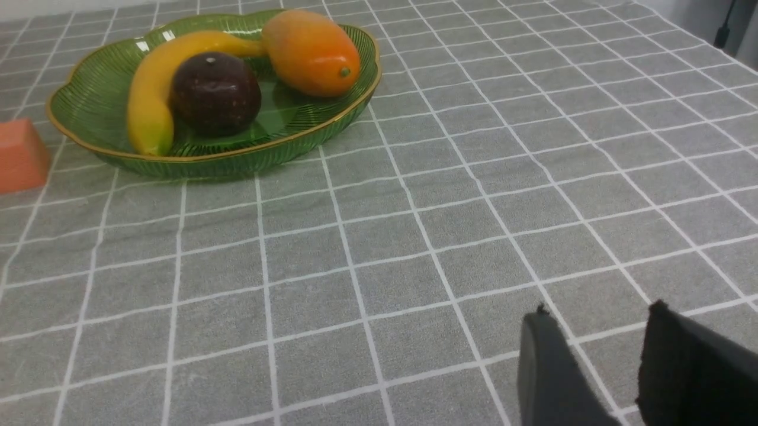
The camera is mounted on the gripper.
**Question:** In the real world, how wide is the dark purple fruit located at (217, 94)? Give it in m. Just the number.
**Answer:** 0.065

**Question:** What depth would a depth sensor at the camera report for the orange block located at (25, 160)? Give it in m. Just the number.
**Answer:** 0.363

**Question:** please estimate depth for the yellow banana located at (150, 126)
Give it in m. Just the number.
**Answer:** 0.381

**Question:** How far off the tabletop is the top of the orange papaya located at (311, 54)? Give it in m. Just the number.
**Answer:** 0.062

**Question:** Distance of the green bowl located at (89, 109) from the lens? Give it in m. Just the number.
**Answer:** 0.416

